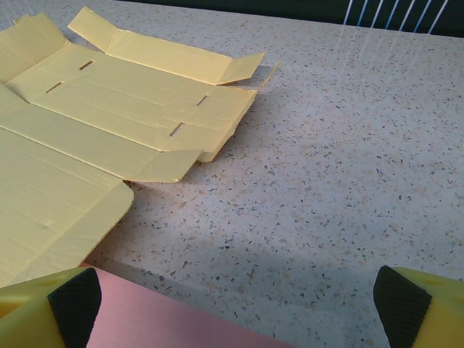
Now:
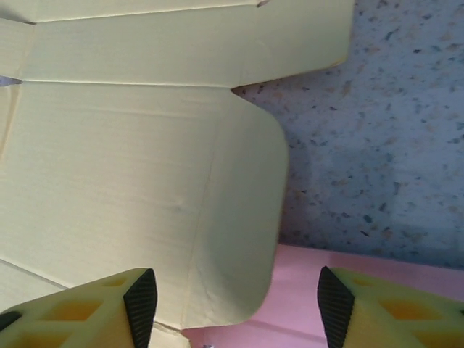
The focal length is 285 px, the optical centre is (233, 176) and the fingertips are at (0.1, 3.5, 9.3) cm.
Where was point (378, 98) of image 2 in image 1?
[195, 215]
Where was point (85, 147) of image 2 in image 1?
[4, 173]
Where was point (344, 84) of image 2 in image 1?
[182, 202]
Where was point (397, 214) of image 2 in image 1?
[178, 280]
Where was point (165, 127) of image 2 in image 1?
[72, 182]
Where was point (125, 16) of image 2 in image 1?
[89, 125]
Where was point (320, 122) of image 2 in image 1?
[162, 217]
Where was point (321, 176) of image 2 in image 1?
[148, 245]
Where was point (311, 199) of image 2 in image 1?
[134, 257]
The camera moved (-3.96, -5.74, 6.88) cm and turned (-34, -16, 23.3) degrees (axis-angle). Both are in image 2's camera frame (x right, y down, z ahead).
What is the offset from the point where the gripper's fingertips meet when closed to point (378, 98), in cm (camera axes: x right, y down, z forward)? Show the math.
Match in image 1: (195, 215)
Lens distortion: small
Corrected for the turn = (195, 215) rotated by (34, 16, -23.3) degrees = (258, 36)
Disparity in x = 258 - 378 = -120 px
Pixels from centre = 258 - 233 = 25 px
Depth = (focal length * move right - pixels from centre * move ahead) / disparity = (285 * (-3.96) - 25 * 6.88) / (-120) = (-1128.6 - 172) / (-120) = -1300.6 / (-120) = 10.8 cm
Right of the camera = (x - centre x) * depth / focal length = (378 - 233) * 10.8 / 285 = 5.5 cm
Down from the camera = (y - centre y) * depth / focal length = (98 - 176) * 10.8 / 285 = -3.0 cm
From the fingertips = (right, down, depth) - fingertips = (5.5, -3.0, 10.8) - (0.1, 3.5, 9.3) = (5.4, -6.5, 1.5) cm
Would the fingertips close on that exact spot? no
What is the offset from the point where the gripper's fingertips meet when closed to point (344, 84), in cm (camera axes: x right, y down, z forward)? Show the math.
Match in image 1: (182, 202)
Lens distortion: small
Corrected for the turn = (182, 202) rotated by (34, 16, -23.3) degrees = (239, 28)
Disparity in x = 239 - 344 = -105 px
Pixels from centre = 239 - 233 = 6 px
Depth = (focal length * move right - pixels from centre * move ahead) / disparity = (285 * (-3.96) - 6 * 6.88) / (-105) = (-1128.6 - 41.28) / (-105) = -1169.88 / (-105) = 11.1 cm
Right of the camera = (x - centre x) * depth / focal length = (344 - 233) * 11.1 / 285 = 4.3 cm
Down from the camera = (y - centre y) * depth / focal length = (84 - 176) * 11.1 / 285 = -3.6 cm
From the fingertips = (right, down, depth) - fingertips = (4.3, -3.6, 11.1) - (0.1, 3.5, 9.3) = (4.2, -7.1, 1.8) cm
Would the fingertips close on that exact spot? no
